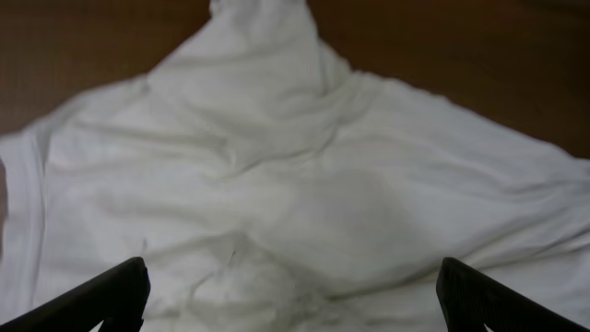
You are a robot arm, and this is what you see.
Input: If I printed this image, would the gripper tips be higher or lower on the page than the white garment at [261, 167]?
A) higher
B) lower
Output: B) lower
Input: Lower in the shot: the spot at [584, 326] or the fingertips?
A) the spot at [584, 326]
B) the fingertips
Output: A) the spot at [584, 326]
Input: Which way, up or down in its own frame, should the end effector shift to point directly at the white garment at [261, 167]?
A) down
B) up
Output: A) down
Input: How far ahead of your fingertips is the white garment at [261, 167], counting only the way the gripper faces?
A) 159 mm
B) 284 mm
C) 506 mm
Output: A) 159 mm
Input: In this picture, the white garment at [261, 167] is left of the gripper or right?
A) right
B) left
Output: B) left
